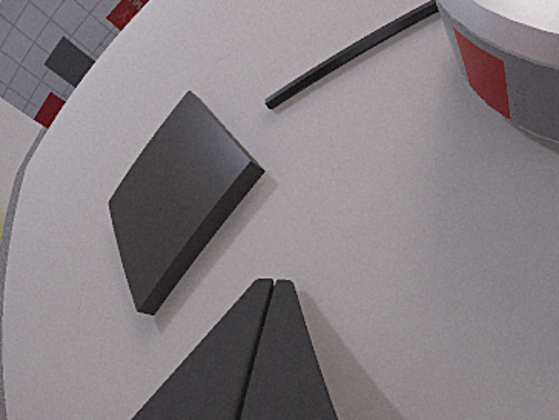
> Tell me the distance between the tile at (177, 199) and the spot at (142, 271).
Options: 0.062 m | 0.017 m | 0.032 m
0.032 m
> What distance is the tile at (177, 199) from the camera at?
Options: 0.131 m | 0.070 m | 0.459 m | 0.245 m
0.131 m
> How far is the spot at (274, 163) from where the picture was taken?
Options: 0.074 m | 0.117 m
0.117 m
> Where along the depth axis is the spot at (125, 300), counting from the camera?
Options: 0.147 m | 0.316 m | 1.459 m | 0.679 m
0.147 m
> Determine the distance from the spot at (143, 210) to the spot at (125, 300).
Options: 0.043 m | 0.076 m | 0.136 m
0.043 m
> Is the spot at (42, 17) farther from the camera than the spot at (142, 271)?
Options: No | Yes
Yes
